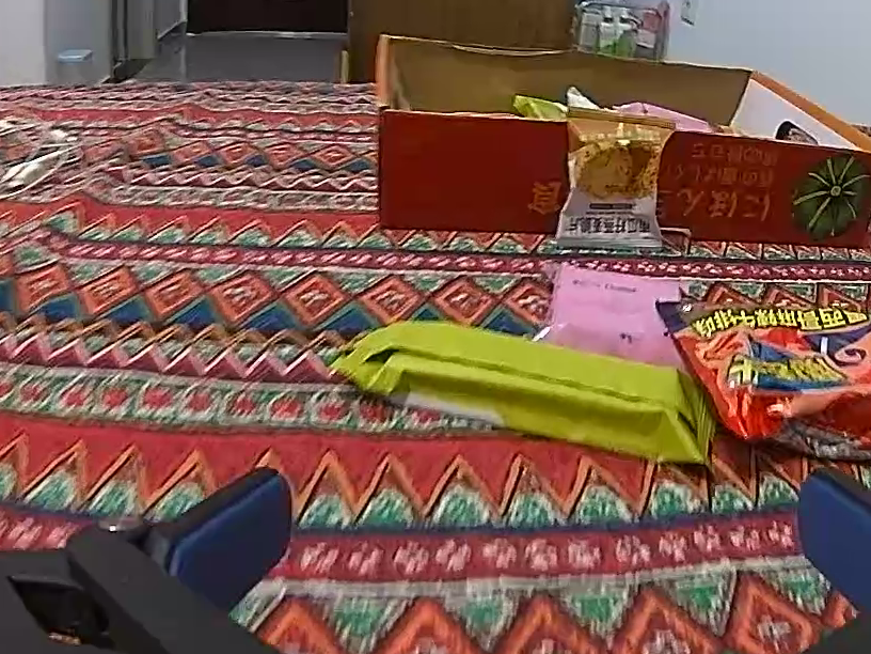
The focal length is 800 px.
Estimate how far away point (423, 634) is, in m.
0.21
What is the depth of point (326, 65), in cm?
376.9
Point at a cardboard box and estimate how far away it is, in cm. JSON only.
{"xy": [460, 162], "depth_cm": 43.0}
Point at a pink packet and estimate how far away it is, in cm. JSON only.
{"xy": [603, 312], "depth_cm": 34.8}
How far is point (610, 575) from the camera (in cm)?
23.6
